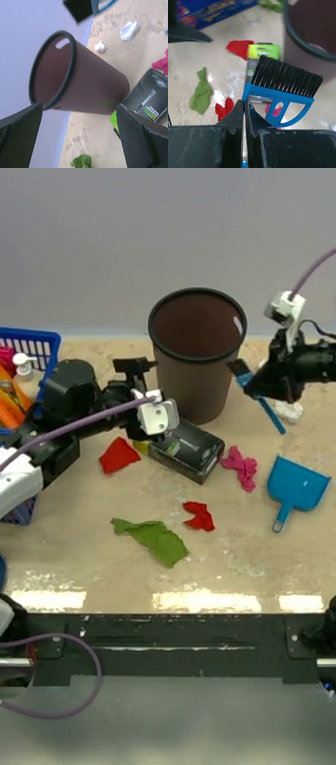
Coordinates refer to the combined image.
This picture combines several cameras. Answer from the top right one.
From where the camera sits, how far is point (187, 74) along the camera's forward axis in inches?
20.21

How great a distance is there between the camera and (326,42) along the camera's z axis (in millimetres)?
391

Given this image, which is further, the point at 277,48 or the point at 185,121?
the point at 185,121

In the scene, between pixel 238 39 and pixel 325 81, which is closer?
pixel 325 81

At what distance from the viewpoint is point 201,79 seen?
0.493 metres

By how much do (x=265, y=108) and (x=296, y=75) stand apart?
309 mm

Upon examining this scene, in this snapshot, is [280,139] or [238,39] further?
[238,39]

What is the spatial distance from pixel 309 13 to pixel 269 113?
28.1 cm

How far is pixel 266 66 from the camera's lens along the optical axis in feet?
0.455

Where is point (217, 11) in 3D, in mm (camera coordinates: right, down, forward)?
(-129, -268, 506)

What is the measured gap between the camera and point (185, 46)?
1.801 feet

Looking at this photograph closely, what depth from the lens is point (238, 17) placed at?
1.805 ft

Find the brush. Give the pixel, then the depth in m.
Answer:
(281, 82), 0.147 m

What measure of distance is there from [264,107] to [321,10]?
0.979 feet

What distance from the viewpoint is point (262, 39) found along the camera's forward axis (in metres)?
0.510

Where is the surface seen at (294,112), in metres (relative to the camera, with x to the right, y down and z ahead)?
(0.131, 0.088, 0.429)

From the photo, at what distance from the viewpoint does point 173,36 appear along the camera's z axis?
20.8cm

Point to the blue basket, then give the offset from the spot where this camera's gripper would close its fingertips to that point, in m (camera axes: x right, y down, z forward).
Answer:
(219,10), offset (-0.113, -0.291, 0.355)

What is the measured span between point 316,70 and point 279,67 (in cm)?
17.3
